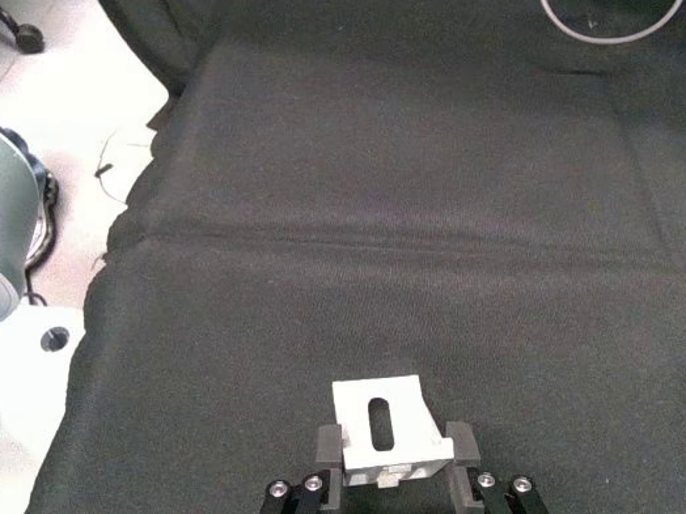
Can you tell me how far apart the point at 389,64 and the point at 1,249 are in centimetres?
23.7

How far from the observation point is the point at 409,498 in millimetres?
188

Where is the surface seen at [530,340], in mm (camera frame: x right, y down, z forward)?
(82, 36, 221)

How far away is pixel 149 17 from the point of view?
3.431 feet

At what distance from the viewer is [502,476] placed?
0.632 feet

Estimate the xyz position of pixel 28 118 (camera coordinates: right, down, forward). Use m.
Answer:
(-0.725, -0.320, 1.202)

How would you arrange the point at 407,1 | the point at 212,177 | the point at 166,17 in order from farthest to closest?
the point at 166,17 → the point at 407,1 → the point at 212,177

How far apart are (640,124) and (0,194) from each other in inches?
13.94

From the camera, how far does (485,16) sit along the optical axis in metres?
0.338

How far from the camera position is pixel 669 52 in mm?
321

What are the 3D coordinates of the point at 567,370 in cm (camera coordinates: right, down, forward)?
(9.5, 4.8, 21.4)

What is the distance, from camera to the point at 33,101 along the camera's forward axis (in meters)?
1.230

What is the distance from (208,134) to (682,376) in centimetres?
25.6

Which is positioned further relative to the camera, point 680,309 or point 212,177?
point 212,177

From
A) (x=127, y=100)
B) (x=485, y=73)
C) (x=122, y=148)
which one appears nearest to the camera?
(x=485, y=73)

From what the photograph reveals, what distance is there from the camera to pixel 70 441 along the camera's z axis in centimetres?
19.8

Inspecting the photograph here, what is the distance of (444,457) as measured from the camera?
146 mm

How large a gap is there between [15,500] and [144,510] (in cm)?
34.9

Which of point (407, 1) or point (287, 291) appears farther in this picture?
point (407, 1)

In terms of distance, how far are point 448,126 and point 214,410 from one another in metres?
0.192

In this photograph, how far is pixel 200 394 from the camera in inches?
8.19

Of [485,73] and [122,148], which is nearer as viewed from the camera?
[485,73]

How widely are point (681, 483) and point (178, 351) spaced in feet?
0.675
